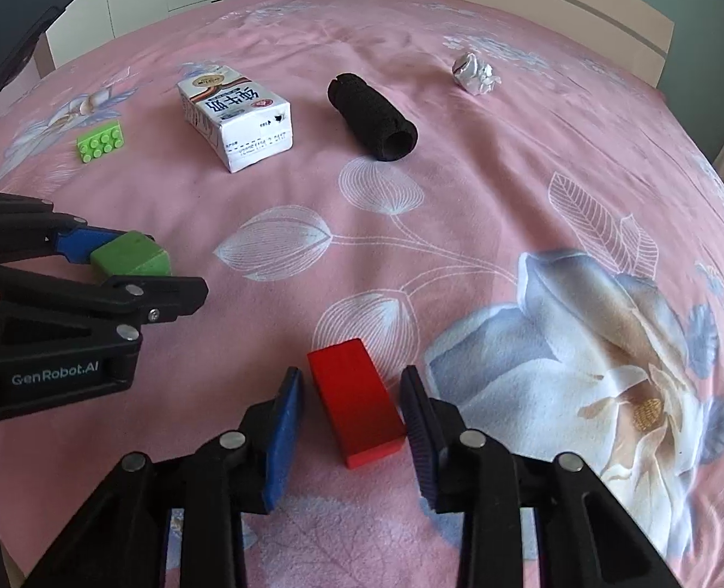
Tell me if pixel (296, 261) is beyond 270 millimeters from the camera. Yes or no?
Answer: no
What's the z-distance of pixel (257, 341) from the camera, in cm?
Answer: 13 centimeters
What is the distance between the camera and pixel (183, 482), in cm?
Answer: 6 centimeters
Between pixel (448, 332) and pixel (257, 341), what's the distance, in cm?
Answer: 8 centimeters
